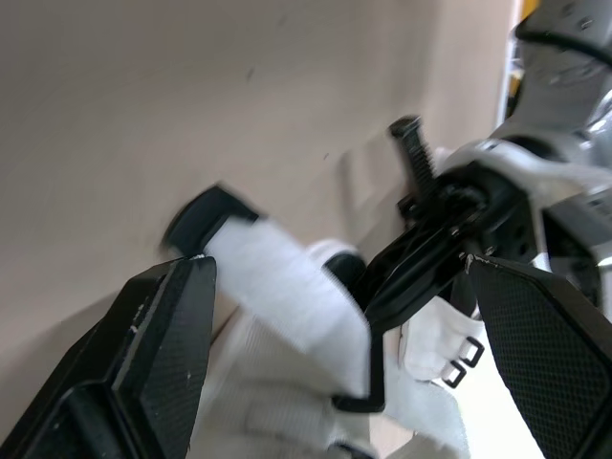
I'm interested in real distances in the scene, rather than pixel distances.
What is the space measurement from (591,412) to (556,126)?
18.1 cm

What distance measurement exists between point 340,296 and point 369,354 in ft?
0.069

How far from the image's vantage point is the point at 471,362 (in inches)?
13.76

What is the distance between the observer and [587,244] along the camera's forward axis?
12.9 cm

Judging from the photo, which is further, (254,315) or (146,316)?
(254,315)

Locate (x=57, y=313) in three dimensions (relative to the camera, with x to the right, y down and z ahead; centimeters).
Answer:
(-5.9, 1.9, 8.9)

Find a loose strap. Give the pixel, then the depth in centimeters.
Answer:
[287,291], 11.2 centimeters

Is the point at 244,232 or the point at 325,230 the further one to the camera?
the point at 325,230

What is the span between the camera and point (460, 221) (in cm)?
16.6

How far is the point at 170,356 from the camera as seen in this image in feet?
0.216

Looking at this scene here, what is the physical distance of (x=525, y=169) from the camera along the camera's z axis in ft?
0.539

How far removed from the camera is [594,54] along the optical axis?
18.4 cm

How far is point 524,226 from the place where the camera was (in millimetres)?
162

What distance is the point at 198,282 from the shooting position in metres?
0.083

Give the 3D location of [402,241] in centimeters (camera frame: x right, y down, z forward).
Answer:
(4.5, 0.4, 18.1)

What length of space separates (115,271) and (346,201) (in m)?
0.136

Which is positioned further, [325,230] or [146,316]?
[325,230]

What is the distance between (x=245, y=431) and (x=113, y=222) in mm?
66
